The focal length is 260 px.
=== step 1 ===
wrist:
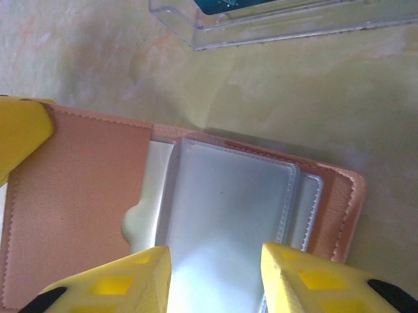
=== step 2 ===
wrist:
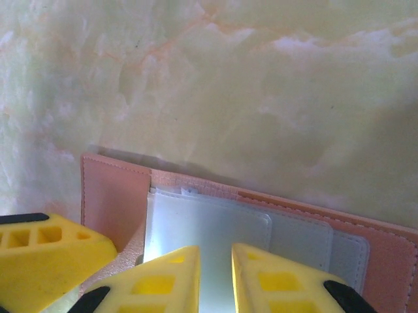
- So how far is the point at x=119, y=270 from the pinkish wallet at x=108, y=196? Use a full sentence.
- Measured in 3D, the distance from the point at x=119, y=270 to the pinkish wallet at x=108, y=196 is 4.2 centimetres.
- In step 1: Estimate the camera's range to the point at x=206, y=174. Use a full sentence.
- The point at x=206, y=174 has a depth from the camera of 12.2 centimetres.
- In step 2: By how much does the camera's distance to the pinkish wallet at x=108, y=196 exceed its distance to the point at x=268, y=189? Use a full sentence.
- Along the optical axis, the pinkish wallet at x=108, y=196 is offset behind the point at x=268, y=189 by 5.1 centimetres.
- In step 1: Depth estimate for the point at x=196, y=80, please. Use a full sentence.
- The point at x=196, y=80 appears at a camera distance of 13.3 centimetres.
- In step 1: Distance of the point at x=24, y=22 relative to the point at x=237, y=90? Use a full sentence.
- As the crow flies, the point at x=237, y=90 to the point at x=24, y=22 is 29.6 centimetres.
